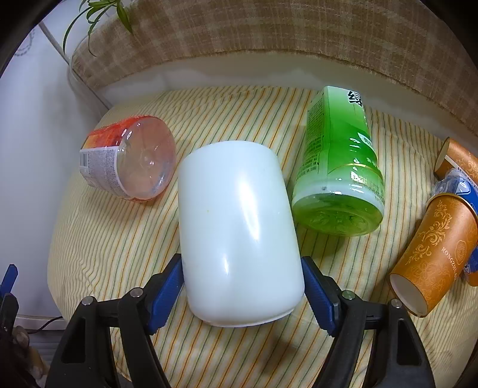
Width of the white cup please. Round it. Tell me briefly.
=> The width of the white cup is 0.06 meters.
Report the depth value at the red-orange labelled jar. Round it. Use a full sentence.
=> Relative to the camera, the red-orange labelled jar sits at a depth of 0.13 meters.
How far away from the viewer does the green bottle sit? Round it. Use a full sentence.
=> The picture puts the green bottle at a depth of 0.09 meters.
Which is at less depth: the striped cloth or the white cup? Use a full sentence.
=> Depth-wise, of the striped cloth and the white cup, the nearer is the white cup.
Could you work out the distance between the white cup located at column 239, row 233 and the striped cloth located at column 119, row 245? Round it. Use a full sentence.
=> The real-world distance between the white cup and the striped cloth is approximately 0.17 meters.
